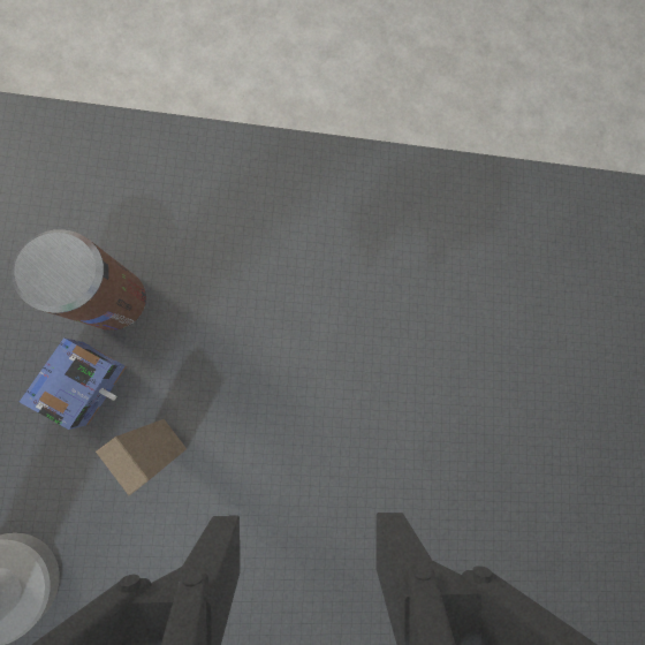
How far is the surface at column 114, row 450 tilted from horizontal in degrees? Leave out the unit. 0
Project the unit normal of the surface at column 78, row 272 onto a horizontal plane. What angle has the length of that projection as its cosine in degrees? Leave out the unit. 90
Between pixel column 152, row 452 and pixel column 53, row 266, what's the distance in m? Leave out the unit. 0.16
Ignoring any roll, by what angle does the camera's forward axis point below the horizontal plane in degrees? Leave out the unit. 79
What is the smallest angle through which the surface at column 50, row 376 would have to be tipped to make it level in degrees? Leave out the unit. 0
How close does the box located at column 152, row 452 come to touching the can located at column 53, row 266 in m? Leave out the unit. 0.10
